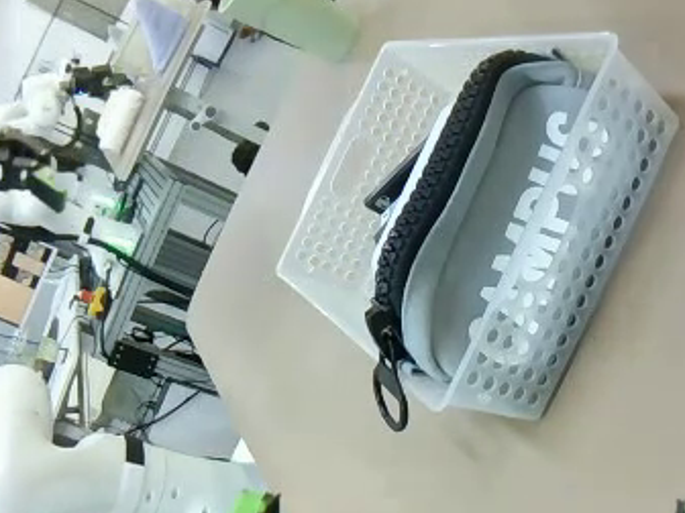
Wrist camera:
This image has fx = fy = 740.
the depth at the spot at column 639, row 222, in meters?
0.385 meters.
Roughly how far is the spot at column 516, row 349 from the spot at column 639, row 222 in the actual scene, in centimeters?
10.0 centimeters.
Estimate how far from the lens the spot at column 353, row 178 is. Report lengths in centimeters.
61.0 centimeters.
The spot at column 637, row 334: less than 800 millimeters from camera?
Yes.
